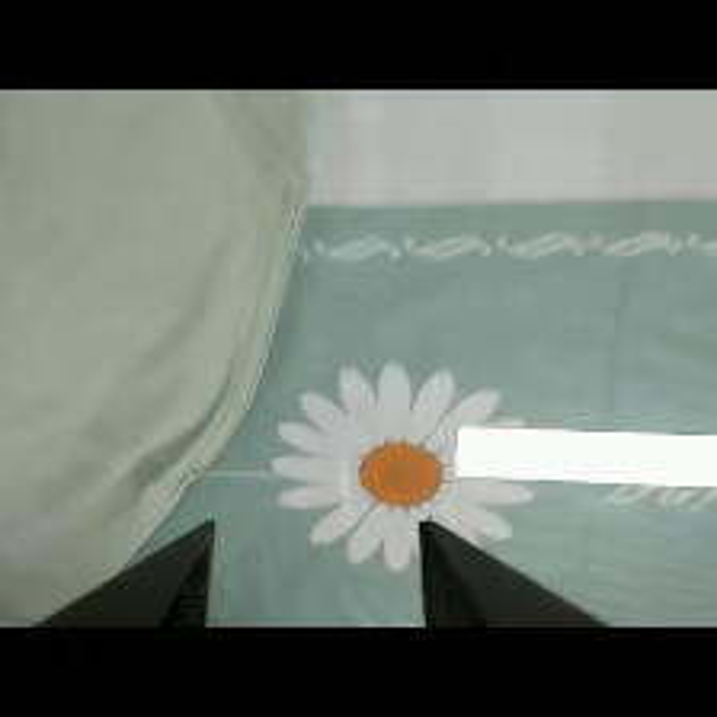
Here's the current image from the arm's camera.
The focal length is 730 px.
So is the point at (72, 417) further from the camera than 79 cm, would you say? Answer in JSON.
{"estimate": false}
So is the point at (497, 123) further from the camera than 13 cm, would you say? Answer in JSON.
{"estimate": true}
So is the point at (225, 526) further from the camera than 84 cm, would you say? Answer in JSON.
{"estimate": false}
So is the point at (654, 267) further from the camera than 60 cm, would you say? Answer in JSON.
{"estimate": false}
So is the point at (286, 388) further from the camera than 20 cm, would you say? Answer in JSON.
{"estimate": true}
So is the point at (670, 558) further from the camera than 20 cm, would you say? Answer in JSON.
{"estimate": true}
